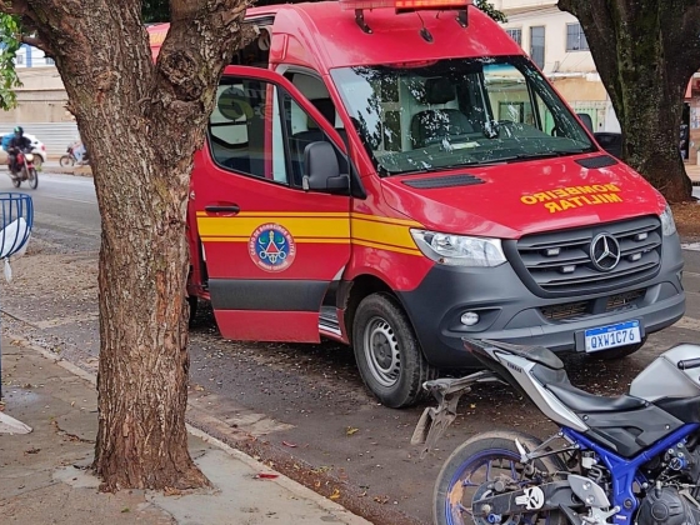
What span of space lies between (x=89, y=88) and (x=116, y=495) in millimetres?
1939

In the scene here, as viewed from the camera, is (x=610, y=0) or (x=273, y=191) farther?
(x=610, y=0)

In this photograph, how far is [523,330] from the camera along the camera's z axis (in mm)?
6082

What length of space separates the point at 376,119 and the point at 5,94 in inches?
456

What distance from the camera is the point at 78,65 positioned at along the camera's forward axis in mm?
4855

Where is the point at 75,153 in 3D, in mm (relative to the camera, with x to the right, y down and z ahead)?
(-9859, -3930, 37812)

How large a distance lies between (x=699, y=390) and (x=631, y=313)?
2.70 meters

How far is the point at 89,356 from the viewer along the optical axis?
8922 millimetres

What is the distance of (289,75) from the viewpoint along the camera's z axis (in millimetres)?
7637

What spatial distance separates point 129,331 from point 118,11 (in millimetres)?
1511

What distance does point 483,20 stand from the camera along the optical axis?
8.03m

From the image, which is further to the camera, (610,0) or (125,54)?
(610,0)

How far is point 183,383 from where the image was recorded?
17.1 ft

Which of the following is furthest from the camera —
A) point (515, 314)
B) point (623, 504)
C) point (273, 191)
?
point (273, 191)

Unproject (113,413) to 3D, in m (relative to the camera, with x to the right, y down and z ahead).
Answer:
(-1.16, 0.74, 5.14)

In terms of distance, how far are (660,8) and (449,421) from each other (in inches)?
561

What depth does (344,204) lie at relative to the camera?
272 inches

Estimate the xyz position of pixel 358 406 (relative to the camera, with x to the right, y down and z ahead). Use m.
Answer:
(0.05, 0.96, 7.00)

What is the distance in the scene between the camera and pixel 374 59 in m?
7.39

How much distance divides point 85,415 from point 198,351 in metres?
2.16

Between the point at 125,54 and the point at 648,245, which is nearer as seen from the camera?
the point at 125,54

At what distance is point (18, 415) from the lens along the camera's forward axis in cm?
670

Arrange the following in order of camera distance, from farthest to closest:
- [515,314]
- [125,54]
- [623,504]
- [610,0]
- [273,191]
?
[610,0]
[273,191]
[515,314]
[125,54]
[623,504]
